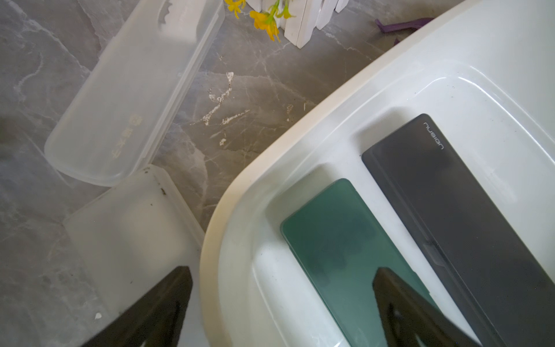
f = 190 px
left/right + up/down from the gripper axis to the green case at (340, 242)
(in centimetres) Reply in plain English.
Move the gripper 4.8 centimeters to the right and 3.1 centimeters down.
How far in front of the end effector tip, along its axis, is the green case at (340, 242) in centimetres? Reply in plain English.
About 5.0 centimeters along the axis.
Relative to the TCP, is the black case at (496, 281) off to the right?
Yes.
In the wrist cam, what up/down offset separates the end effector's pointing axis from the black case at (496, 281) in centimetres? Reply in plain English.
Nudge it 6.0 centimeters down.
